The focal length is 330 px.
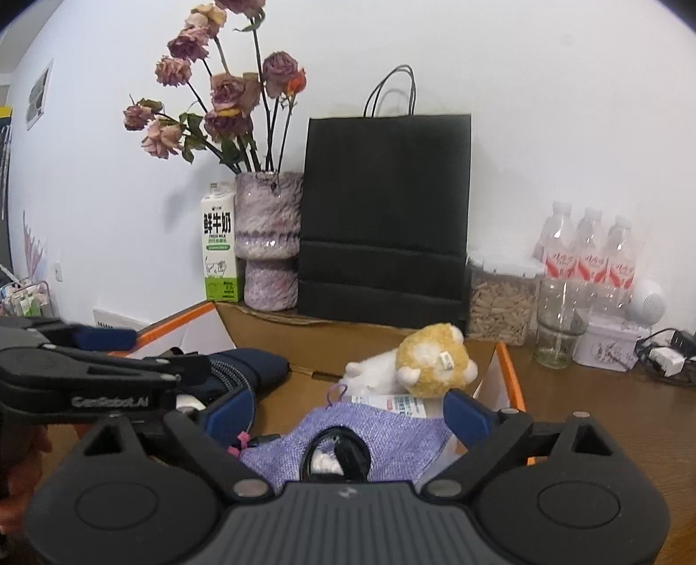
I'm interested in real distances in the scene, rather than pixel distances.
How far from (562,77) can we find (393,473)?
0.644 m

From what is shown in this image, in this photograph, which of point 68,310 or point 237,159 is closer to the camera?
point 237,159

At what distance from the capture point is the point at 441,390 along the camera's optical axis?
0.215 meters

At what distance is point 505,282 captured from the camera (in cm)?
42.9

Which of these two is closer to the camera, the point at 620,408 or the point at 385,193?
the point at 620,408

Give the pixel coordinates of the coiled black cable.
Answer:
(337,455)

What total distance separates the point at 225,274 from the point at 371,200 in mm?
320

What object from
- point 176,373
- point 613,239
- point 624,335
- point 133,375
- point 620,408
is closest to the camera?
point 133,375

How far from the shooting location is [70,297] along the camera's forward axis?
1090 mm

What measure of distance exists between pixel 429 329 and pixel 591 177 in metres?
0.467

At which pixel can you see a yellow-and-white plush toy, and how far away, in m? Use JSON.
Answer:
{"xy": [424, 366], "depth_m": 0.217}

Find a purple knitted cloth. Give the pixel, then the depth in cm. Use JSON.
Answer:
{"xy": [384, 432], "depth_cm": 17.8}

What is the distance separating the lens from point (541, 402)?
303 millimetres

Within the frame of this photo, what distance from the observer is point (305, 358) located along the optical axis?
362 millimetres

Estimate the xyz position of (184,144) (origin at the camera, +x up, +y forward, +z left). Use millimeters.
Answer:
(244, 485, 280)

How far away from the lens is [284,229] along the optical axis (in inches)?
20.97

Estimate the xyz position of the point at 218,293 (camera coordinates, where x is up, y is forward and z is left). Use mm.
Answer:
(-18, 618, 256)

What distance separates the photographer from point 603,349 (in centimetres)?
36.5

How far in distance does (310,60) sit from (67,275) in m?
1.330

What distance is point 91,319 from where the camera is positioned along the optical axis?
3.428ft

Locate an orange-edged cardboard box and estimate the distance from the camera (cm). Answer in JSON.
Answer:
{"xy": [508, 370], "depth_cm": 23.5}

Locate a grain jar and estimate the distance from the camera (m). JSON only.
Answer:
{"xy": [499, 300], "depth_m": 0.435}

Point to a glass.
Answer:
(563, 322)
